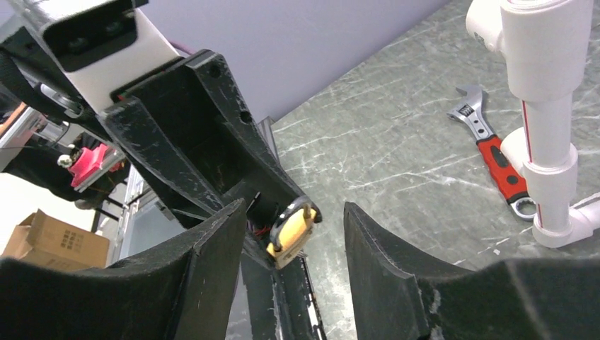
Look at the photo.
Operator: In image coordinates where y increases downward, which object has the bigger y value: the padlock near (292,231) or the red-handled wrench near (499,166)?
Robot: The padlock.
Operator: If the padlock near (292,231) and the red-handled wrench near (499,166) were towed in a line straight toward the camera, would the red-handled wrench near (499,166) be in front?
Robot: No.
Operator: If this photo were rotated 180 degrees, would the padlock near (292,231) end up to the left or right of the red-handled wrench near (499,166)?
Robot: Right.
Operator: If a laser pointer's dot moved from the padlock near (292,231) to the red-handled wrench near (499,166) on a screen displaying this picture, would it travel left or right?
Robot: Right.
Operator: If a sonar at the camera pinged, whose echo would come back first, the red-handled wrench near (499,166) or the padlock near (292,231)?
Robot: The padlock.
